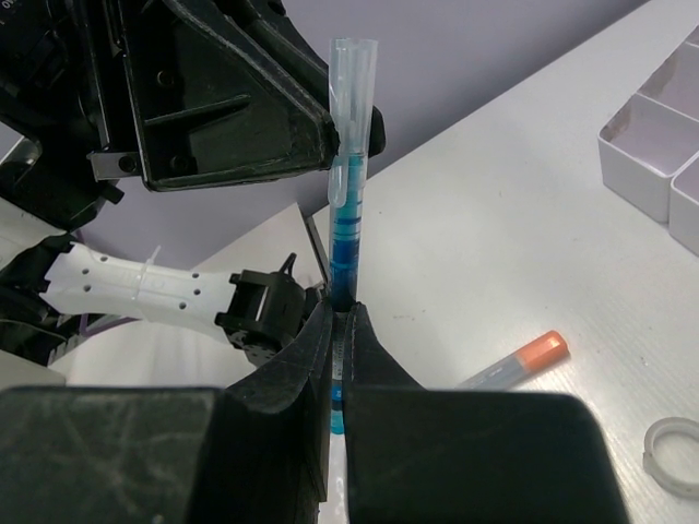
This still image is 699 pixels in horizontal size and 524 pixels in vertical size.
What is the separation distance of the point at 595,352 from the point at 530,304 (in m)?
0.078

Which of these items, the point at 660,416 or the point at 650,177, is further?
the point at 650,177

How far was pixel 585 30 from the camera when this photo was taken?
2.199 ft

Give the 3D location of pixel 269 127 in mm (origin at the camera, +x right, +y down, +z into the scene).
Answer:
(-27, -39, 127)

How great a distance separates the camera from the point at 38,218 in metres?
0.288

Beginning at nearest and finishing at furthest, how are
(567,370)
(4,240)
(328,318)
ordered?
(328,318) < (4,240) < (567,370)

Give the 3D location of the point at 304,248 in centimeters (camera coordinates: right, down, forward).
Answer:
(-8.3, -1.6, 65.2)

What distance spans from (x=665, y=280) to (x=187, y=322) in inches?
18.28

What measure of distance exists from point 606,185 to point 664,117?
93 mm

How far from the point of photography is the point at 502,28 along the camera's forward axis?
632mm

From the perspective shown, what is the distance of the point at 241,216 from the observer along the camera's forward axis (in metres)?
0.717

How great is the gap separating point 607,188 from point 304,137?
0.467 meters

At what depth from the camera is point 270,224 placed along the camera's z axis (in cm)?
72.5

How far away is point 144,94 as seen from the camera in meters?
0.148

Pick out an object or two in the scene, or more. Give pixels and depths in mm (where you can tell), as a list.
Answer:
- clear tape ring (668, 444)
- pen (347, 218): 128 mm

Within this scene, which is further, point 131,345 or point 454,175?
point 131,345

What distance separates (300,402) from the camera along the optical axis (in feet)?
0.222

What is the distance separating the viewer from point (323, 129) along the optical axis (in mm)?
113
